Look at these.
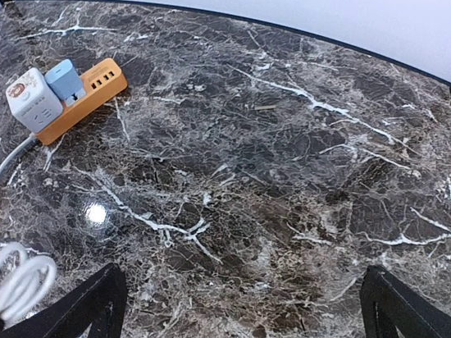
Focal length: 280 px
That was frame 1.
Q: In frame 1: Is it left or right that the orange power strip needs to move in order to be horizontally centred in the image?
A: Right
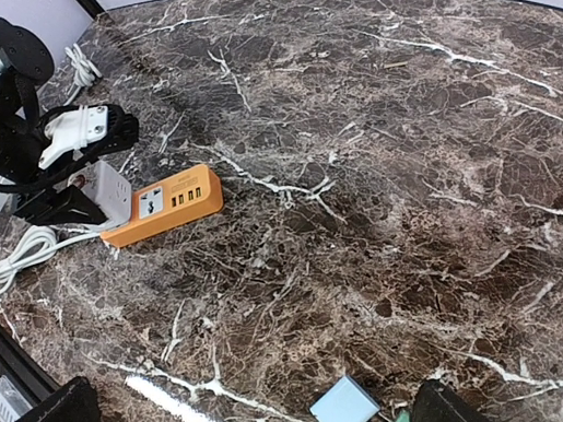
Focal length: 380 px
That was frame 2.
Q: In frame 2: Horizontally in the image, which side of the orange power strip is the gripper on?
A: Right
